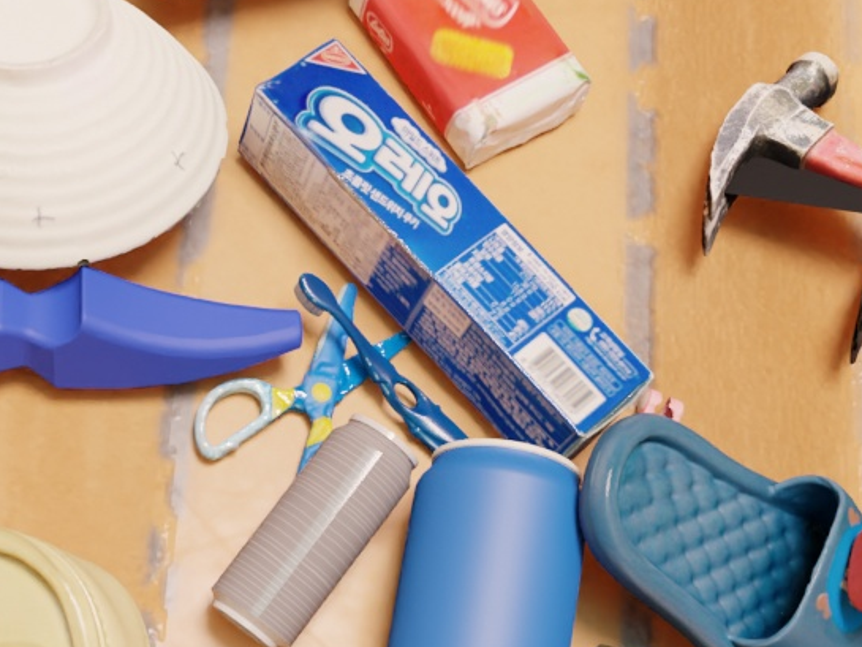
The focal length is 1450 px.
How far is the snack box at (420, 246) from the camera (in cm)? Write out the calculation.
Opposite edges: (268, 78), (599, 430)
Physical size ≈ 23.0 cm
Size in pixels = √((599 - 268)² + (430 - 78)²) = 483 px
Distance = focal length · physical size / size in pixels = 1450 · 23.0 / 483 = 69.0 cm
